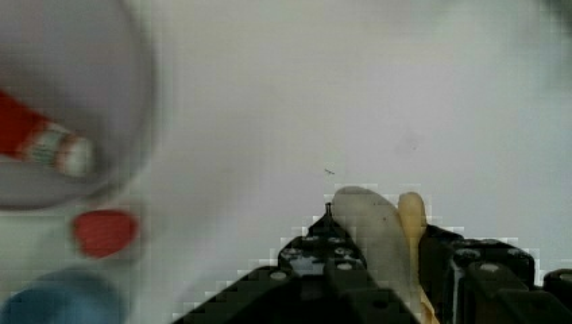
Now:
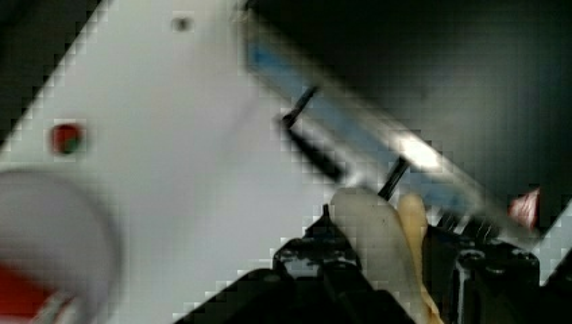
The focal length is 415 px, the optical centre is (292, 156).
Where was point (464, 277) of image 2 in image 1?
on the gripper
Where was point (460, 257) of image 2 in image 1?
on the gripper
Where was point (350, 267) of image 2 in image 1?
on the gripper
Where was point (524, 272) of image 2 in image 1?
on the gripper
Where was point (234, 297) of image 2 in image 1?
on the gripper
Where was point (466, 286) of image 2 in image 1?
on the gripper
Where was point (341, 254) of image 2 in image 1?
on the gripper
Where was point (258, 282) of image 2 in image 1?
on the gripper
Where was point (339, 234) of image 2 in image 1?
on the gripper
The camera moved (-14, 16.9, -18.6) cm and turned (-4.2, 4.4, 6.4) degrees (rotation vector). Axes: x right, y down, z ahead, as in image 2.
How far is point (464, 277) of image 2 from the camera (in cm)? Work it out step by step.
Match in image 1: it moves with the camera, so can't triangulate
Estimated depth: about 12.1 cm
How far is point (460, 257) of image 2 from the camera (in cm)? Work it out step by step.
Match in image 1: it moves with the camera, so can't triangulate
Estimated depth: about 12.4 cm
